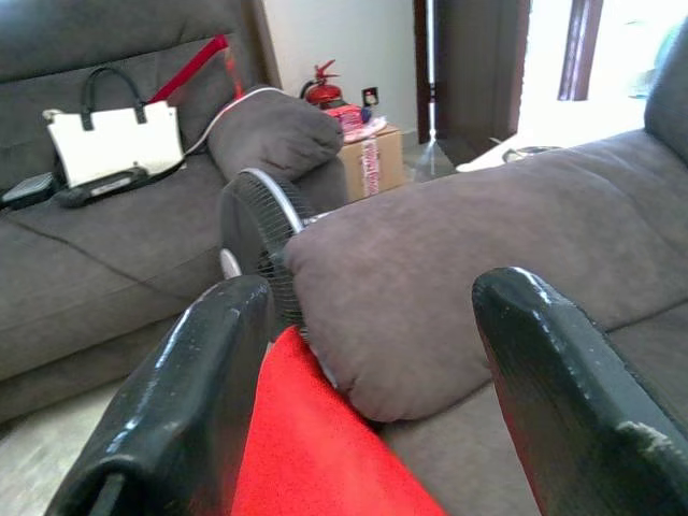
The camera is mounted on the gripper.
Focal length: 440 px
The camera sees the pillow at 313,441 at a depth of 416 millimeters.
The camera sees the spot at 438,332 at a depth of 431 millimeters.
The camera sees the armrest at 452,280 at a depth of 451 millimeters.
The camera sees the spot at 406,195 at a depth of 545 millimeters.
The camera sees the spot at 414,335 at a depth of 426 millimeters.
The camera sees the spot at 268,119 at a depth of 949 millimeters.
